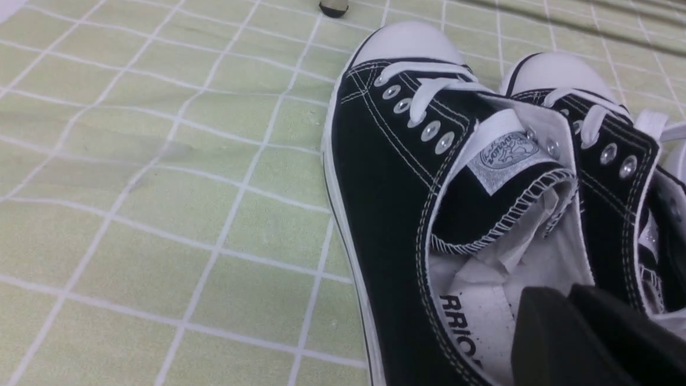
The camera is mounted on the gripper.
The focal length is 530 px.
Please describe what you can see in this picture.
A pair of black canvas sneakers with white toe caps and white laces sits on a pale green surface patterned with white grid lines. Part of a dark gripper shows at the lower right, and a small dark object is at the top edge.
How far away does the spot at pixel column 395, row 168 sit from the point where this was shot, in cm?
24.3 centimetres
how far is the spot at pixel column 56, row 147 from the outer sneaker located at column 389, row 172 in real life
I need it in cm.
18.1 centimetres
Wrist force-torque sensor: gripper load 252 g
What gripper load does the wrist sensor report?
252 g
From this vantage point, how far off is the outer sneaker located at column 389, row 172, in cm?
24.6 centimetres
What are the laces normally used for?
They are used to tighten and fasten footwear around the foot.
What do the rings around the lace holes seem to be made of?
Shiny metal
